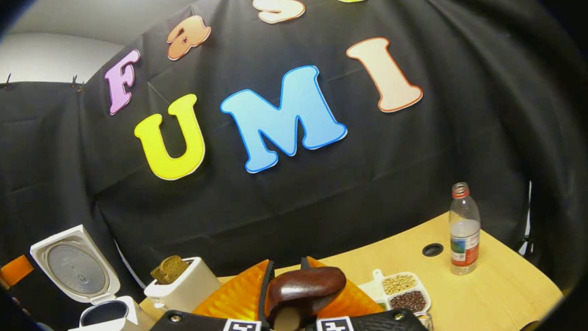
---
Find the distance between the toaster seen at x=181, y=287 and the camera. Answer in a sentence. The toaster seen at x=181, y=287 lies at roughly 15.4 inches from the camera.
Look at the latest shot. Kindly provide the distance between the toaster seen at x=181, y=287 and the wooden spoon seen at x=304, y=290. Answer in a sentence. The 3D distance between the toaster seen at x=181, y=287 and the wooden spoon seen at x=304, y=290 comes to 19.5 inches.
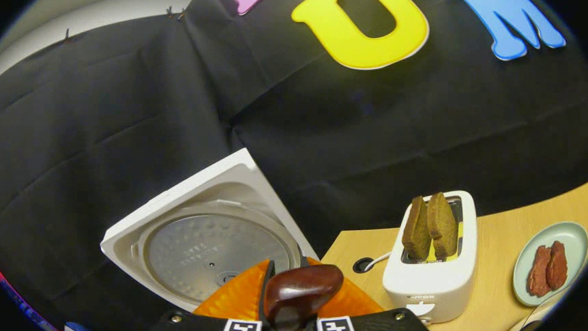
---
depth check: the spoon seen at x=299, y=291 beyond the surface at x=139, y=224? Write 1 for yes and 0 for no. 0
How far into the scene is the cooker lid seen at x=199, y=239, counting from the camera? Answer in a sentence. Relative to the camera, the cooker lid seen at x=199, y=239 sits at a depth of 8.1 inches.
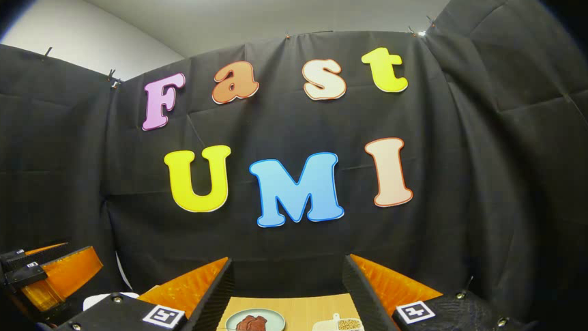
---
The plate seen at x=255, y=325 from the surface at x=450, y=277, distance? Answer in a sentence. The plate seen at x=255, y=325 and the surface at x=450, y=277 sit about 34.9 inches from each other.
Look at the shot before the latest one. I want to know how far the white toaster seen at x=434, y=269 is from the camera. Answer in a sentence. The white toaster seen at x=434, y=269 appears at a camera distance of 7.8 inches.
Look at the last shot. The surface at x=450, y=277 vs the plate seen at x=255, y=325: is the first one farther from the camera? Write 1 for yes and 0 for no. 1
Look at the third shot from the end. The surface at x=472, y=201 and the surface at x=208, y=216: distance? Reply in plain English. Straight-line distance, the surface at x=472, y=201 to the surface at x=208, y=216: 30.0 inches.
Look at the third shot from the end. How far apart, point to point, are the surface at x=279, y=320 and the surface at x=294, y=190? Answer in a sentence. Taking depth into account, the surface at x=279, y=320 and the surface at x=294, y=190 are 23.6 inches apart.
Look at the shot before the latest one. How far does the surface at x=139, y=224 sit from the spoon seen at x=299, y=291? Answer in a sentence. Going straight from the spoon seen at x=299, y=291 to the surface at x=139, y=224 covers 7.2 inches.
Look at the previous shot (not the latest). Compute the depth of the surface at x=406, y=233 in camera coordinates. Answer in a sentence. The z-distance from the camera to the surface at x=406, y=233 is 9.9 inches.
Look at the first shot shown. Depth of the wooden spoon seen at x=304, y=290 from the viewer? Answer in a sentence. Seen from the camera, the wooden spoon seen at x=304, y=290 lies at a depth of 2.9 inches.
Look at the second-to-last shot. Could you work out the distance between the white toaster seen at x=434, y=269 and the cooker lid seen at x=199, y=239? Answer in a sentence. The segment joining the white toaster seen at x=434, y=269 and the cooker lid seen at x=199, y=239 has a length of 11.0 inches.
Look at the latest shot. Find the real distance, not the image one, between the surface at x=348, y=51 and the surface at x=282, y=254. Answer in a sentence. The straight-line distance between the surface at x=348, y=51 and the surface at x=282, y=254 is 43.4 inches.
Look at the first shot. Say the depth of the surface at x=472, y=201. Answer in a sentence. The picture puts the surface at x=472, y=201 at a depth of 11.5 inches.
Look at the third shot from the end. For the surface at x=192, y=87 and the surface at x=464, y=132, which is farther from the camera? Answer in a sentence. Of the surface at x=192, y=87 and the surface at x=464, y=132, the one sitting further away is the surface at x=192, y=87.
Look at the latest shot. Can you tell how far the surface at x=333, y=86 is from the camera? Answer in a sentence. Looking through the camera, the surface at x=333, y=86 is about 35.6 inches away.
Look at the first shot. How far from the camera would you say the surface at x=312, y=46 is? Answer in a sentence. Looking through the camera, the surface at x=312, y=46 is about 25.4 inches away.
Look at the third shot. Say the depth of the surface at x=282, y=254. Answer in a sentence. From the lens, the surface at x=282, y=254 is about 32.2 inches away.
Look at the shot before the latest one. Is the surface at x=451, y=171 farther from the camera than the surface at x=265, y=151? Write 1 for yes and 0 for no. 0
